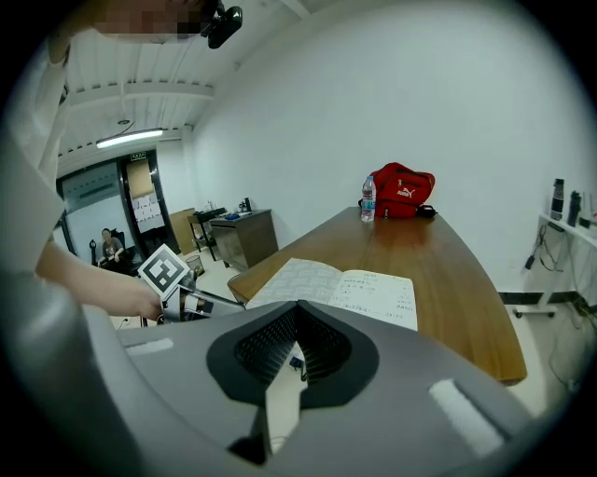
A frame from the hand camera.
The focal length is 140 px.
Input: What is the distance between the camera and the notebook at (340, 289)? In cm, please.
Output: 26.3 centimeters
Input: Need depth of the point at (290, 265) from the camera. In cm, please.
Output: 36.8 centimeters
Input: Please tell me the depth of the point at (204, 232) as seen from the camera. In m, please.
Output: 2.069 meters
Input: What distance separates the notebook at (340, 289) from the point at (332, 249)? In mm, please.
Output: 193 millimeters
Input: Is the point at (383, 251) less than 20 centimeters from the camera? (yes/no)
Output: no
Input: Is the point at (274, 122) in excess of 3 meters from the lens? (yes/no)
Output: no
